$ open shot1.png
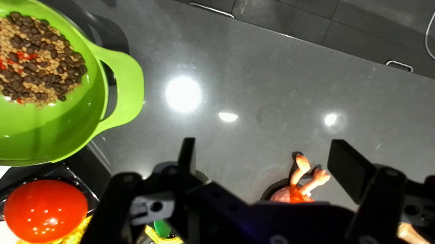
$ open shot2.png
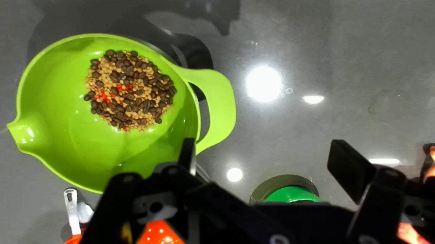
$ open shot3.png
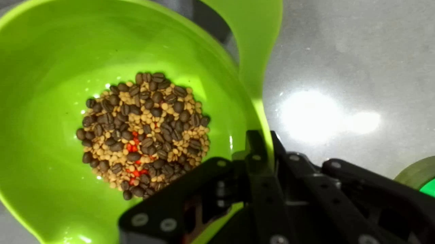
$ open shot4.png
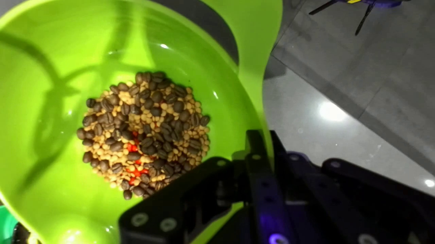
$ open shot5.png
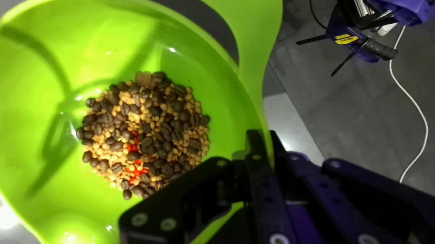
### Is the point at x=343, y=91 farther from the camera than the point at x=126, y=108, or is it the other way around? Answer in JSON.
{"value": "point at x=343, y=91"}

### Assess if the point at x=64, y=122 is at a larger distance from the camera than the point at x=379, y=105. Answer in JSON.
{"value": false}

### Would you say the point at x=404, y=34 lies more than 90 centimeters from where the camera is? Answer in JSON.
{"value": true}

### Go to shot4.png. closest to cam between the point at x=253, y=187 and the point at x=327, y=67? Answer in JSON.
{"value": "point at x=253, y=187"}

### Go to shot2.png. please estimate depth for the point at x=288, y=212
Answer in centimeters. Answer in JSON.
{"value_cm": 9.1}

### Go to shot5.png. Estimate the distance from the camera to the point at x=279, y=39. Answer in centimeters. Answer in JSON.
{"value_cm": 129.5}

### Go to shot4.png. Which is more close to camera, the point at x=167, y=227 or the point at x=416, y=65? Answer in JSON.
{"value": "point at x=167, y=227"}

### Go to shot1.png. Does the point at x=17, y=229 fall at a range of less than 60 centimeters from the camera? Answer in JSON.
{"value": true}

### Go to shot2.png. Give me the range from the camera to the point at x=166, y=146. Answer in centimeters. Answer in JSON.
{"value_cm": 35.1}

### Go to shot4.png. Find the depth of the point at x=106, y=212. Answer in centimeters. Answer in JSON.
{"value_cm": 23.3}

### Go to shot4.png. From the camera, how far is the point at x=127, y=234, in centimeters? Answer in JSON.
{"value_cm": 7.7}

